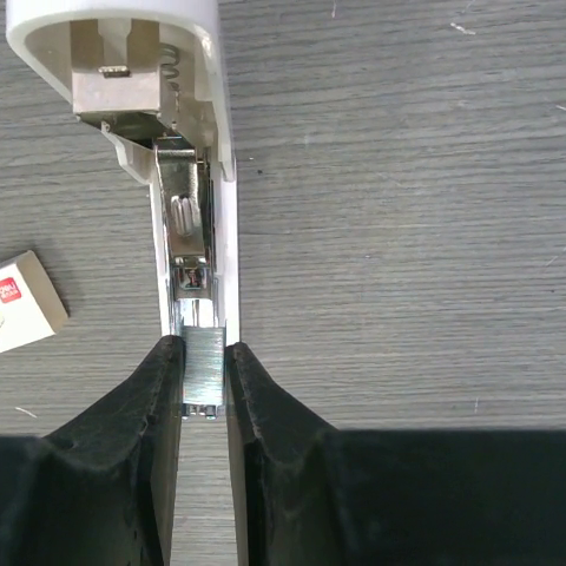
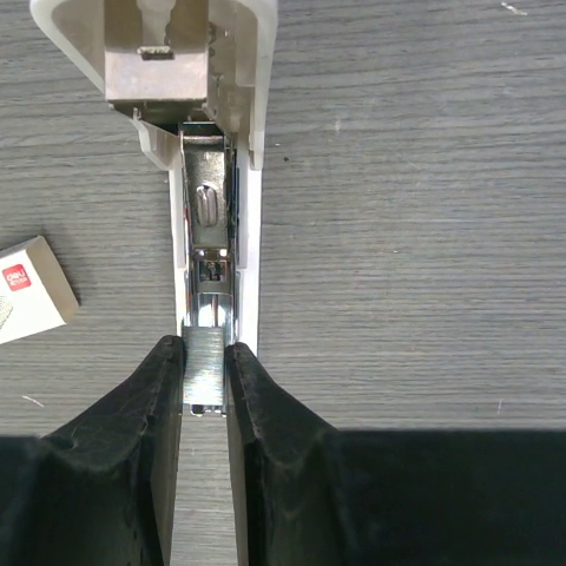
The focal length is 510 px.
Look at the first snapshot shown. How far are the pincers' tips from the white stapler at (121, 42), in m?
0.096
